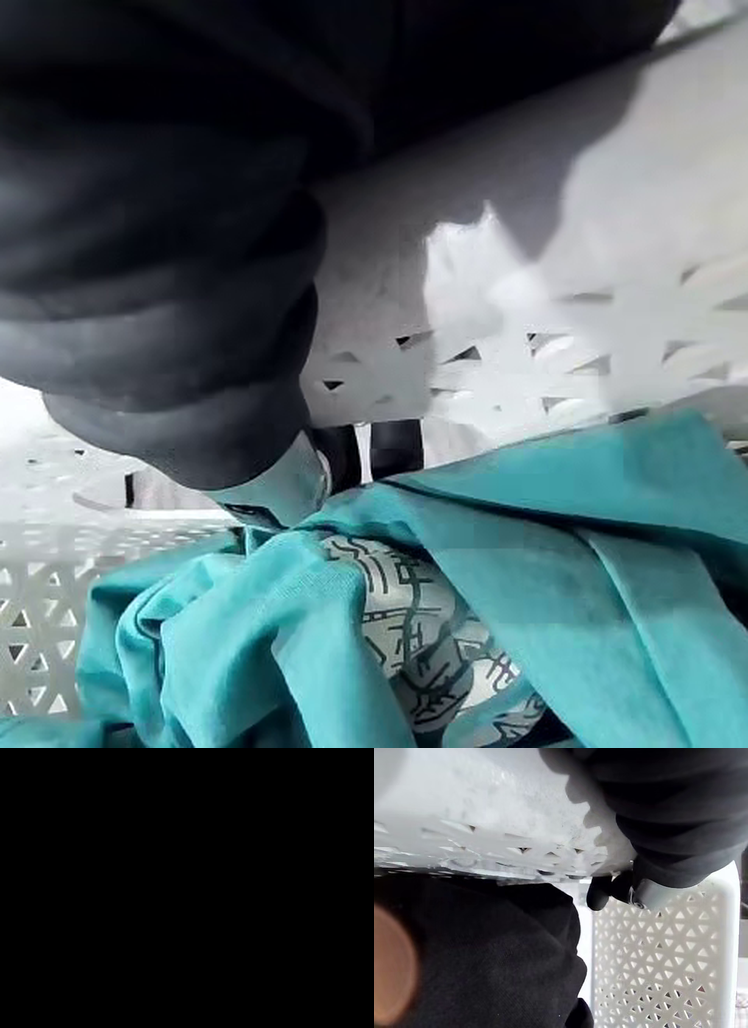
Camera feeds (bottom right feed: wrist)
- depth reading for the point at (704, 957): 14.0 cm
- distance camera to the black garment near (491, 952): 8.6 cm
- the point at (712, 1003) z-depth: 13.4 cm
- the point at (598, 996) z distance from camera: 21.8 cm
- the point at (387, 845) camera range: 6.6 cm
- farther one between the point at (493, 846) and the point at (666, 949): the point at (666, 949)
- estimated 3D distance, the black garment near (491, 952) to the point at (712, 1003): 16.6 cm
